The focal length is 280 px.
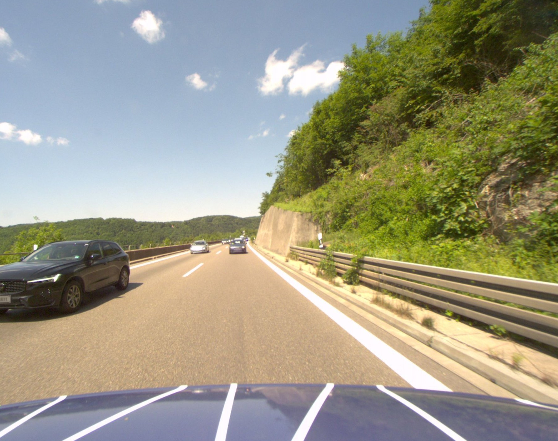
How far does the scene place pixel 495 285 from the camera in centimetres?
523

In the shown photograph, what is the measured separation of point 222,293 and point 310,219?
458 inches

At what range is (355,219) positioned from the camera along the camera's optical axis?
1737cm

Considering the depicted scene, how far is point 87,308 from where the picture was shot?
6.38 metres

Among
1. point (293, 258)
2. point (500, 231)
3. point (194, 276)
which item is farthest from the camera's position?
point (293, 258)

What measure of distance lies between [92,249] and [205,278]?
4.89 meters

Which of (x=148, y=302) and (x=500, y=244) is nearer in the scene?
(x=148, y=302)

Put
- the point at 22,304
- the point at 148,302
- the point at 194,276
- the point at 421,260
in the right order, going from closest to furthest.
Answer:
1. the point at 22,304
2. the point at 148,302
3. the point at 421,260
4. the point at 194,276

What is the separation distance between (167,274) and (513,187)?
12.5 m

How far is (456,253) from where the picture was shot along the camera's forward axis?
8257 mm

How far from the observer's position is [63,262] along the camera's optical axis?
23.0 ft

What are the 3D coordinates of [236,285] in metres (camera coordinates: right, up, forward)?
(-1.54, -2.27, 9.55)

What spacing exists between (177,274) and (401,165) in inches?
516

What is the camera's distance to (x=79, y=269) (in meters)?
6.01

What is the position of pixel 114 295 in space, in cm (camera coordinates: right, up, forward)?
(-515, -233, 801)

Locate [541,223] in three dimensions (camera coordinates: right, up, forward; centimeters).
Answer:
(479, -10, 622)

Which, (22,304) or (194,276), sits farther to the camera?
(194,276)

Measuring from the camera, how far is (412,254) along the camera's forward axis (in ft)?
29.8

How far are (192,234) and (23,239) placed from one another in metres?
57.1

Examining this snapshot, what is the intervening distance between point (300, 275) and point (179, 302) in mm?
5566

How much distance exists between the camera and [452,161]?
31.5 ft

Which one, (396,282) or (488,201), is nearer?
(396,282)

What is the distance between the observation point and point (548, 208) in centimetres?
676
